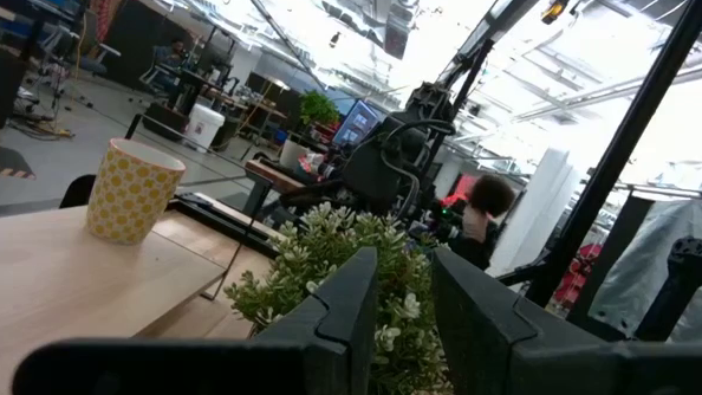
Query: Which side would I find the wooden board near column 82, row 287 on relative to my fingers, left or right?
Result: left
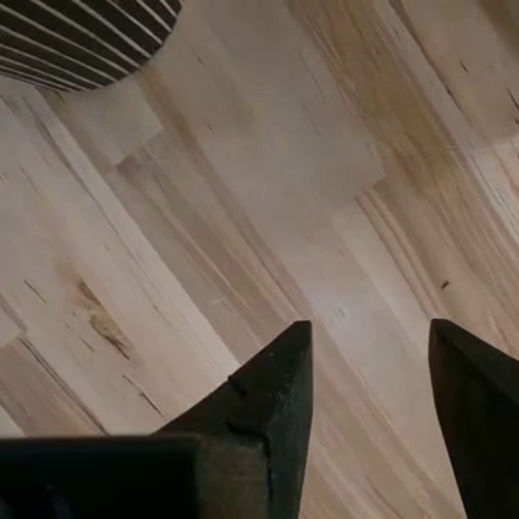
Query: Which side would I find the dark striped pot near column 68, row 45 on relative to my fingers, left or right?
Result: left
